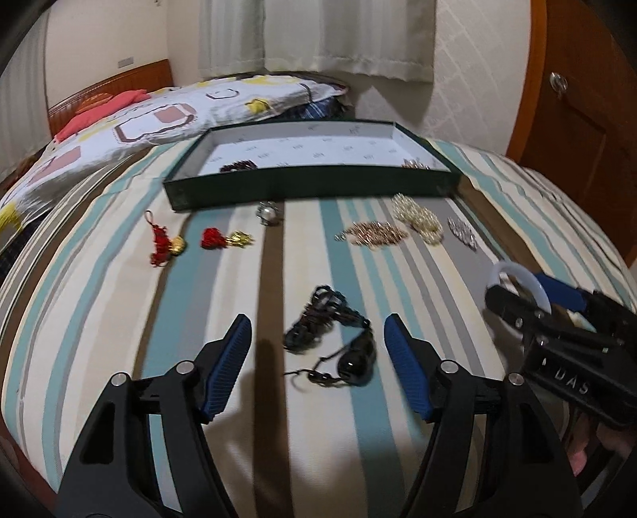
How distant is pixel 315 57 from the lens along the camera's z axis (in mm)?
784

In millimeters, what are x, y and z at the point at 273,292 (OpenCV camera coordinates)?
(-30, 23, 160)

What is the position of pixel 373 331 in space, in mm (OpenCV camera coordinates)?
(33, 44, 141)

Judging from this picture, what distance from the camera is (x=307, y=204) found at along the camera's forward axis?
23.6 cm

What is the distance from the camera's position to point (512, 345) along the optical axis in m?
0.127

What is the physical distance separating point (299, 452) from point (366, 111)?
1146 mm

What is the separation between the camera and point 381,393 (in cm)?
11.3

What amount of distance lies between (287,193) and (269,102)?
677 millimetres

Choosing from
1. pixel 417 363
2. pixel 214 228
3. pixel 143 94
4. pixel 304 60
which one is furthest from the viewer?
pixel 143 94

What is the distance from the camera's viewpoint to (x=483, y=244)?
20.5 centimetres

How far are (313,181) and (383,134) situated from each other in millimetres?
259

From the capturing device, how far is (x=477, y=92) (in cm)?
59.3

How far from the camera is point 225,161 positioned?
0.315 m

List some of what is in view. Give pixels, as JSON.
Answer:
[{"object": "black necklace", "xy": [308, 326]}]

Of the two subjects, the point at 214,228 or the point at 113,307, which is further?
the point at 214,228

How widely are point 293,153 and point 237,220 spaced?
0.558 ft

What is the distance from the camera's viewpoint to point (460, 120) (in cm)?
70.5

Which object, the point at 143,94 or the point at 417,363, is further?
the point at 143,94
